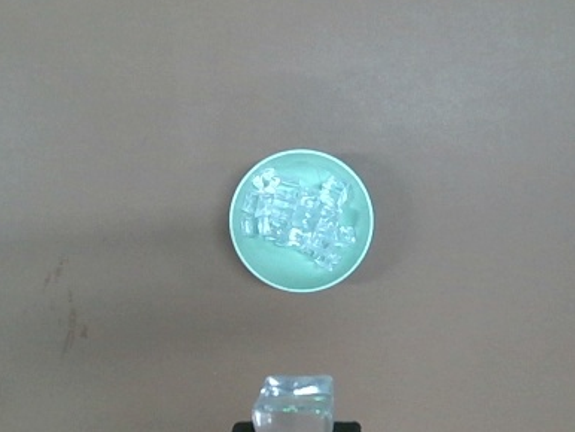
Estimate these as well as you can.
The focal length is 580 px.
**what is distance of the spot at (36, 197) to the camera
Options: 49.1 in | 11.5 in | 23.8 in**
23.8 in

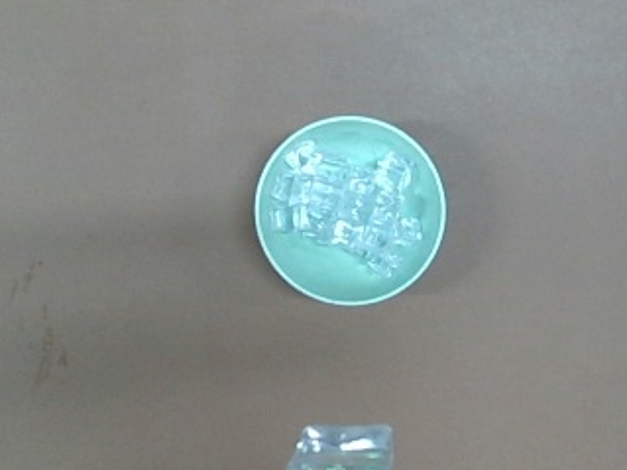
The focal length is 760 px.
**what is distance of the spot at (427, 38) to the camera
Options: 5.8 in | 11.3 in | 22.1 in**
22.1 in

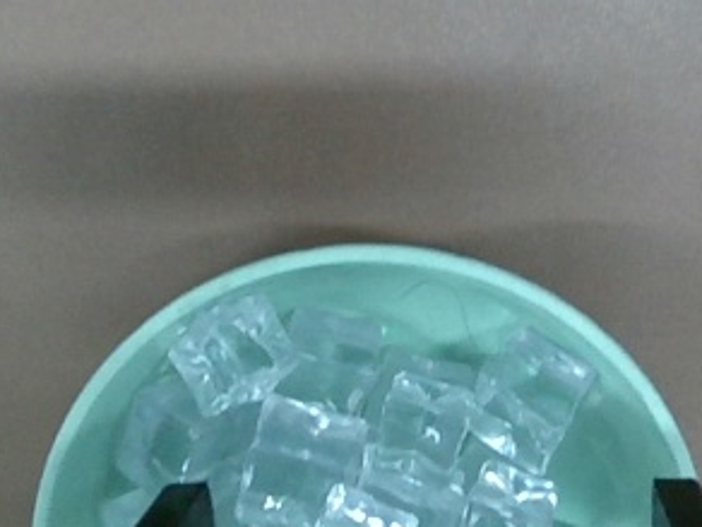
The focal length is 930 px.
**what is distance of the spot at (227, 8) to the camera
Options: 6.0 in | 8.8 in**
8.8 in

